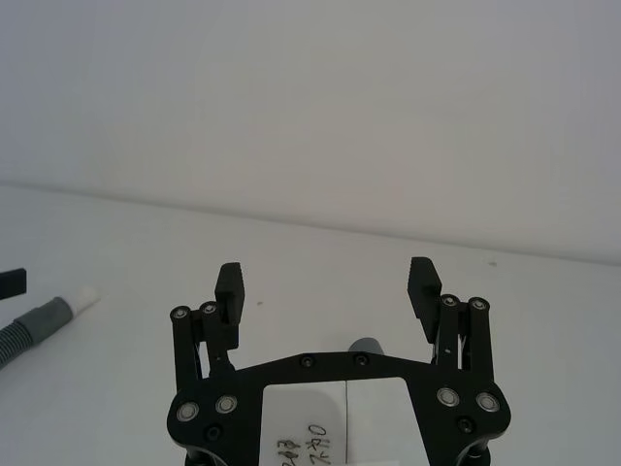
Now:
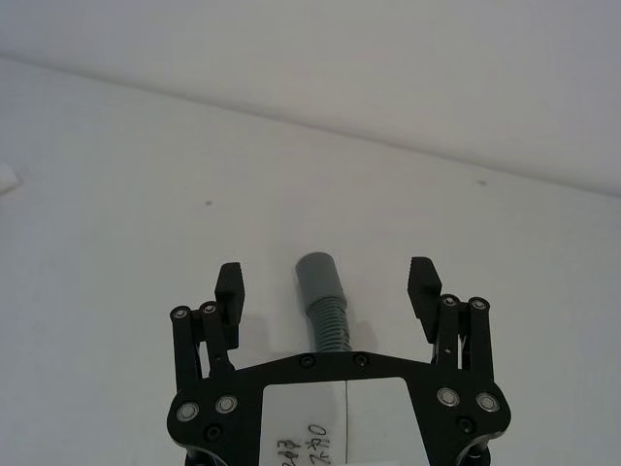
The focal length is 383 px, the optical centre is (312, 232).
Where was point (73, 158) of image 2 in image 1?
[125, 272]
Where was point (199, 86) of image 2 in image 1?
[226, 200]
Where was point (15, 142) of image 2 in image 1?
[74, 262]
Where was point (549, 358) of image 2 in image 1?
[578, 419]
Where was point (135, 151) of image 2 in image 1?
[178, 262]
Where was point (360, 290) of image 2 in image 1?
hidden
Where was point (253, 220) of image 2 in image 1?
[289, 314]
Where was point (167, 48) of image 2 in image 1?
[199, 172]
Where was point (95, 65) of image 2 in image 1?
[136, 190]
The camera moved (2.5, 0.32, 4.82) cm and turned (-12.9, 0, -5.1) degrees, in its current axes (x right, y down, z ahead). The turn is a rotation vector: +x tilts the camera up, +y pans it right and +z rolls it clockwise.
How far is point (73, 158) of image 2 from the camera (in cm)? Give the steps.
Match in image 1: (125, 272)
Lens distortion: small
Without the rotation = (125, 272) rotated by (12.9, 0, 5.1) degrees = (125, 169)
Shift in x = 125 - 73 = 52 px
Pixels from centre = 125 - 312 = -187 px
Depth = (focal length * move right - pixels from centre * move ahead) / shift = (383 * 2.5 - (-187) * 4.82) / 52 = (957.5 - (-901.34)) / 52 = 1858.84 / 52 = 35.7 cm
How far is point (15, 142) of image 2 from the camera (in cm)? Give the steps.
Match in image 1: (74, 262)
Lens distortion: small
Without the rotation = (74, 262) rotated by (12.9, 0, 5.1) degrees = (73, 154)
Shift in x = 73 - 15 = 58 px
Pixels from centre = 73 - 312 = -239 px
Depth = (focal length * move right - pixels from centre * move ahead) / shift = (383 * 2.5 - (-239) * 4.82) / 58 = (957.5 - (-1151.98)) / 58 = 2109.48 / 58 = 36.4 cm
